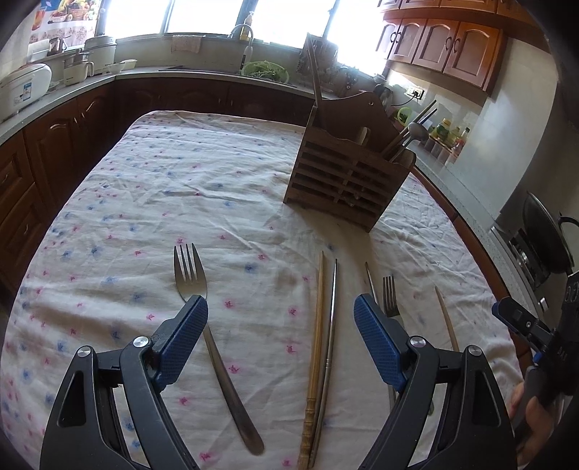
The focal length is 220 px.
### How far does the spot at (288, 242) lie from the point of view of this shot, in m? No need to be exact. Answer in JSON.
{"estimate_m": 0.26}

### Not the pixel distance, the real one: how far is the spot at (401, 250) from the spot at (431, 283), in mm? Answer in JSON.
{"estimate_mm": 74}

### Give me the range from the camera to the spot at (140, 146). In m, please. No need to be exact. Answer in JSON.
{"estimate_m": 0.33}

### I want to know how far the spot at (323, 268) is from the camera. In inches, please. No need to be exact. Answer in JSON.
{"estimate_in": 10}

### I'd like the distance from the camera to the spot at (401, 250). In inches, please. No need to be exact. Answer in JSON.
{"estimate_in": 12}

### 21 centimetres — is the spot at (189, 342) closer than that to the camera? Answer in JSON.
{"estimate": true}

